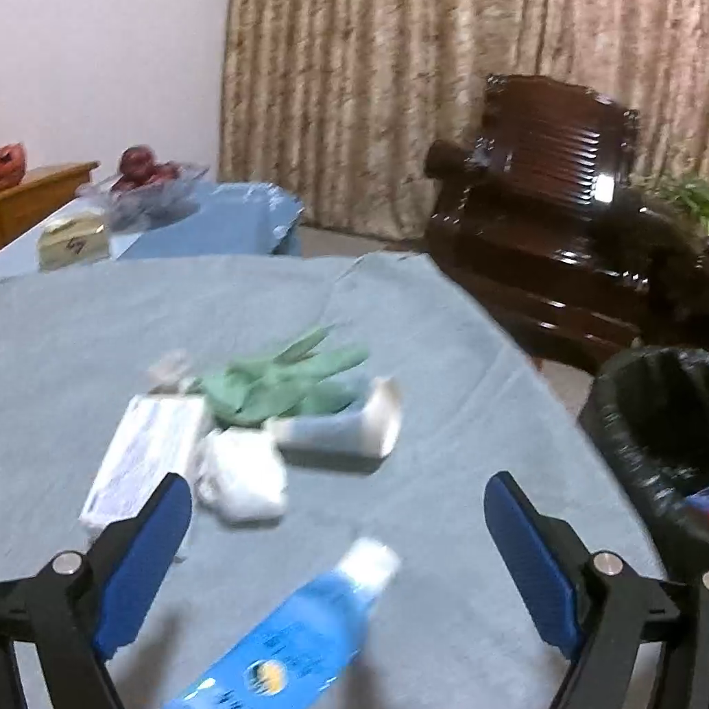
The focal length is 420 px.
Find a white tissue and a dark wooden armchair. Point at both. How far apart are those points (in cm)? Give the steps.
White tissue: at (241, 469), depth ≈ 21.6 cm
Dark wooden armchair: at (546, 169), depth ≈ 148.6 cm
Gap across the image ≈ 130.3 cm
Depth gap = 148.6 − 21.6 = 127.0 cm
Distance = √(gap across the image² + depth gap²) = √(130.3² + 127.0²) = 182.0 cm
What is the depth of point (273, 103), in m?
2.030
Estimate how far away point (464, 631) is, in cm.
17.7
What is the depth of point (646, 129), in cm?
129.4
